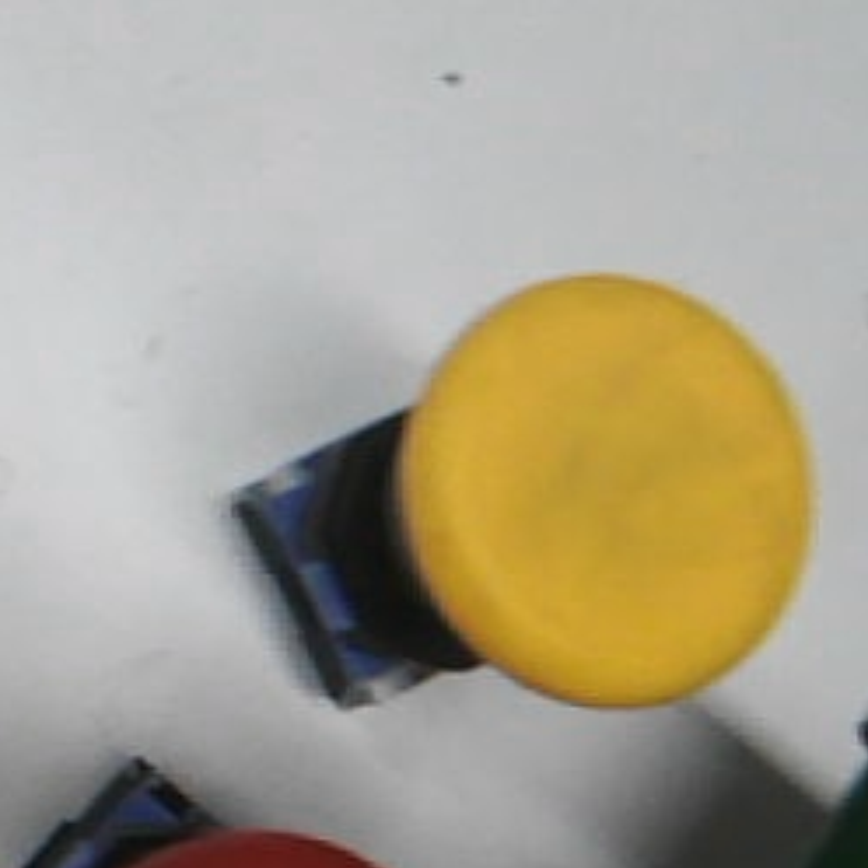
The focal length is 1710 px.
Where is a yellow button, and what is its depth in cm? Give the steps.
Position in the image: (603, 463)
Opposite edges: (605, 278), (605, 705)
Apparent span = 705 - 278 = 427 px
Actual span ≈ 3.8 cm
Depth = focal length * actual span / apparent span = 1710 * 3.8 / 427 = 15.2 cm
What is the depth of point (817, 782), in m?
0.24
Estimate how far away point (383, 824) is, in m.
0.22
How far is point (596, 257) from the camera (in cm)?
23.1
